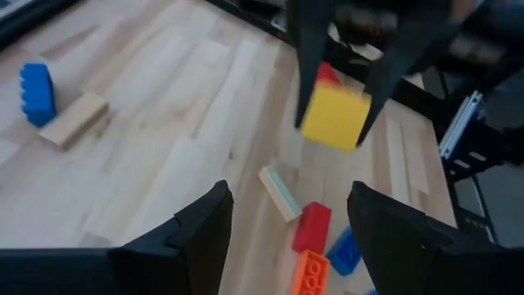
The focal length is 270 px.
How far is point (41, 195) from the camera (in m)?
0.254
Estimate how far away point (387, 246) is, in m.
0.076
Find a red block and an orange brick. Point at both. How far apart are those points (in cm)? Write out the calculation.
Red block: at (309, 240), depth ~ 30.8 cm
Orange brick: at (312, 273), depth ~ 29.5 cm
Difference across the image ~ 3.2 cm
Depth difference = 30.8 - 29.5 = 1.3 cm
Straight-line distance = sqrt(difference across the image**2 + depth difference**2) = sqrt(3.2**2 + 1.3**2) = 3.5 cm
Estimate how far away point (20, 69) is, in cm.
31.0
